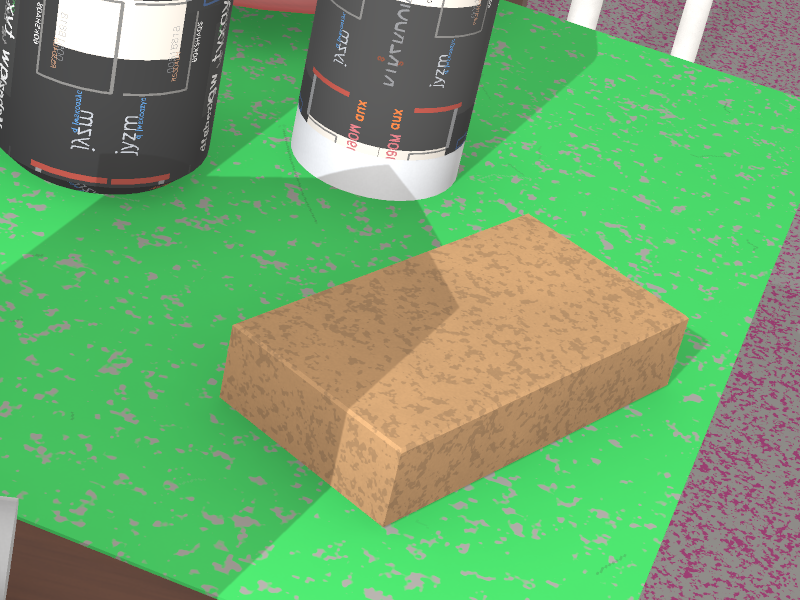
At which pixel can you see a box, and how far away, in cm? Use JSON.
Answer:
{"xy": [449, 364], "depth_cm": 52.6}

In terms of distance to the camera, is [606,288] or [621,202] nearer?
[606,288]

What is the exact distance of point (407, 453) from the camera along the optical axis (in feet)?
1.618

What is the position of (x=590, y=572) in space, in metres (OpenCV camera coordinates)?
(0.048, 0.068, 0.506)

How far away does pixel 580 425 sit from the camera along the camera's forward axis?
555 millimetres

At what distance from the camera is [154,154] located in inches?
23.73

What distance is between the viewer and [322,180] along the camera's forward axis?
0.644m

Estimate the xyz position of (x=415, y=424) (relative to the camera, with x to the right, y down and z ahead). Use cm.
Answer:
(0.4, 3.1, 50.1)

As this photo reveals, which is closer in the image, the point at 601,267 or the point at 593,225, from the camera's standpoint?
the point at 601,267

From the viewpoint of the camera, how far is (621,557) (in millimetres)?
513

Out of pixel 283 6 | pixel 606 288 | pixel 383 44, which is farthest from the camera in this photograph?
pixel 283 6

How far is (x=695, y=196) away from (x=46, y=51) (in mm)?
229

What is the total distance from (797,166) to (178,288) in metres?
0.253

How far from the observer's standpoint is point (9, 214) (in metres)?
0.592

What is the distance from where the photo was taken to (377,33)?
0.611 metres

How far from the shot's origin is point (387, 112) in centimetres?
62.4

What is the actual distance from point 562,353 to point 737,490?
1179 mm

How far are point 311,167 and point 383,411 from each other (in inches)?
6.32
